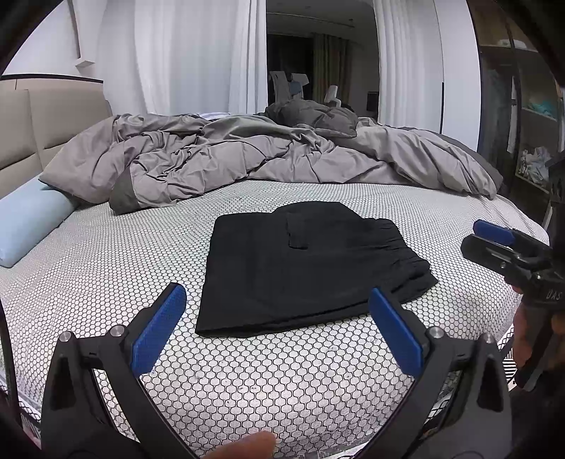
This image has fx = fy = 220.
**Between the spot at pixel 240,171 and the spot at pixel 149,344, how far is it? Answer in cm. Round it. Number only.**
74

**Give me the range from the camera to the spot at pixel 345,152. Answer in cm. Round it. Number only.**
78

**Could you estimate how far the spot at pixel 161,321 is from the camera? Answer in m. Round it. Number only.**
0.08

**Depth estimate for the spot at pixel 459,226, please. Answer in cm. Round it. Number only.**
46

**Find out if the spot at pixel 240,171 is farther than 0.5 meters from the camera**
yes

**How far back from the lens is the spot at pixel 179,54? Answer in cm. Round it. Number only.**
131

